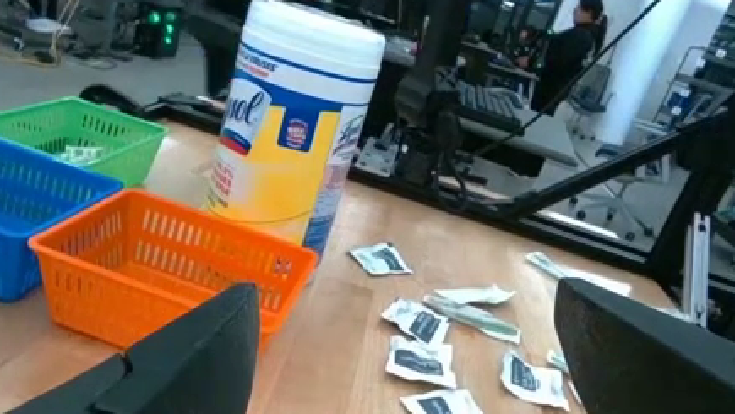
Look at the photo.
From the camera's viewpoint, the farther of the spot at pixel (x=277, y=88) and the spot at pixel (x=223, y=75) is the spot at pixel (x=223, y=75).
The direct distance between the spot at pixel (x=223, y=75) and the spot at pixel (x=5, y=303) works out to 296 millimetres.
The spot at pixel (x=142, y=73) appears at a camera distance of 3629 millimetres.
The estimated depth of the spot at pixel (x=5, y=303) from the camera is 326 millimetres.
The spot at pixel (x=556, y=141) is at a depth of 1158 millimetres.
